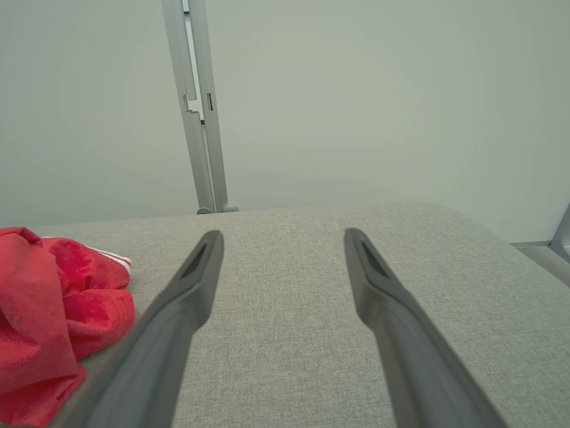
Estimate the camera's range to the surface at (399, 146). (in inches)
Approx. 28.1 inches
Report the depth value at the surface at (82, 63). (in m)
Approx. 0.564 meters
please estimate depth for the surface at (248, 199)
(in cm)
Approx. 75.0 centimeters
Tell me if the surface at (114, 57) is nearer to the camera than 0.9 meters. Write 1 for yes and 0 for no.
1
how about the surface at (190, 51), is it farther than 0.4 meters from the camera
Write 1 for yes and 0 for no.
1
